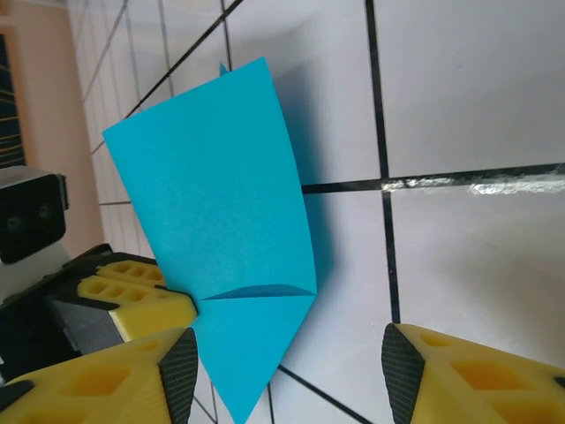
- What distance is the spot at (459, 117) from the camera at? In meters, please. A rough figure will do.
- 0.10 m
- distance from camera to the spot at (129, 275)? In meters, please. A rough figure will do.
- 0.20 m
- Tell me the distance from the camera to the spot at (52, 260). In meters, please. A rough figure will do.
- 0.21 m
- please estimate depth for the spot at (353, 20)
In meters, please. A rough figure will do.
- 0.12 m
- Is it more than 0.15 m from the camera to the spot at (550, 244)? Yes or no?
- no
